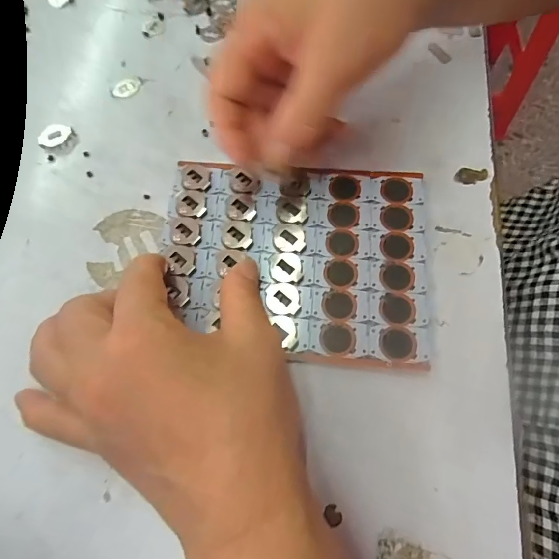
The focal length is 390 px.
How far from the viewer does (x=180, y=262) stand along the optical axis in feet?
0.71

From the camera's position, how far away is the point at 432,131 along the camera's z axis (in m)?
0.25

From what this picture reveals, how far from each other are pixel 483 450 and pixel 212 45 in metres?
0.30

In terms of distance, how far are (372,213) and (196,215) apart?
0.10 m

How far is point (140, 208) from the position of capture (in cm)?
23.6

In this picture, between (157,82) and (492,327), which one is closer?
(492,327)

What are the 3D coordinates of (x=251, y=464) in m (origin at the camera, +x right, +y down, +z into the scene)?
(-0.009, 0.062, 0.129)

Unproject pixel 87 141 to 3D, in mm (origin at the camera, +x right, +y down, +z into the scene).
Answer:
(-126, -90, 254)

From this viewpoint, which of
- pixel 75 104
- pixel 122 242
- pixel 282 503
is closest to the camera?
pixel 282 503

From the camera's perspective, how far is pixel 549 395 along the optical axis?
0.20 metres

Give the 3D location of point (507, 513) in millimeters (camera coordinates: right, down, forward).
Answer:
(102, 104, 173)

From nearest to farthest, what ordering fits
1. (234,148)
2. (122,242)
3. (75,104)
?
1. (234,148)
2. (122,242)
3. (75,104)

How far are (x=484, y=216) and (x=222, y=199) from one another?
0.505ft

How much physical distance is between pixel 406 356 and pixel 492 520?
7.8 cm

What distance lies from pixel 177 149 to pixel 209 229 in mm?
63

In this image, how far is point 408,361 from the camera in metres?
0.19

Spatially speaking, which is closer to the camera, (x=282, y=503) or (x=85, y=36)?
(x=282, y=503)

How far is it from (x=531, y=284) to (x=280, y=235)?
6.04 inches

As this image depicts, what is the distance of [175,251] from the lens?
21.9cm

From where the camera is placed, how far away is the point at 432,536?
17.3 centimetres

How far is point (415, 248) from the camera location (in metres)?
0.22

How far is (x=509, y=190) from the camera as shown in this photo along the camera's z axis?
3.571ft
